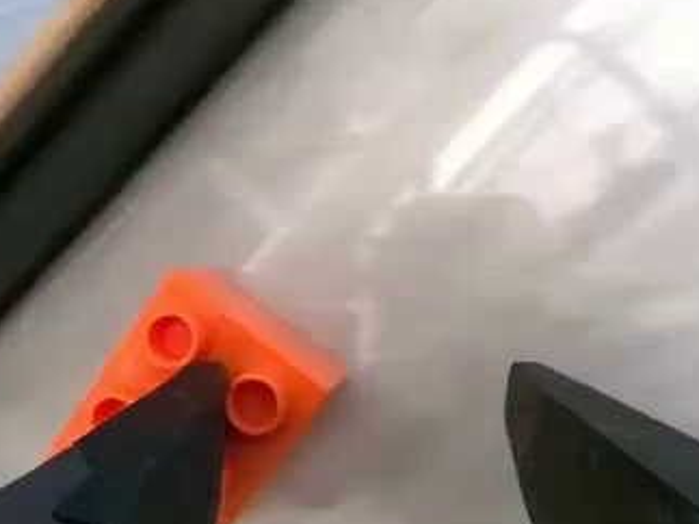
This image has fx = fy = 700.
**What distance separates the orange studded brick at (215,315) from the camera, in centimetres? Just the number.**
10.4

**Please report the distance between the lens and pixel (680,141). Answer in centimetres. Just the number.**
11.8

**Now determine: pixel (172,137) or pixel (265,466), which is farther from the camera?**
pixel (172,137)

**I want to know how far pixel (22,245) is from the camera. Answer in centimetres. Just the number.**
12.2

**How far is pixel (695,412) from where the picture was taken, in centimetres? Just the number.**
11.8

**Next, the distance between pixel (680,141) and the orange studded brick at (215,315). Answer in centimetres. Just the number.**
7.9

**What's the as-the-crow-flies distance from pixel (22,245) to pixel (347,215), in centimetres? Just the number.**
5.9

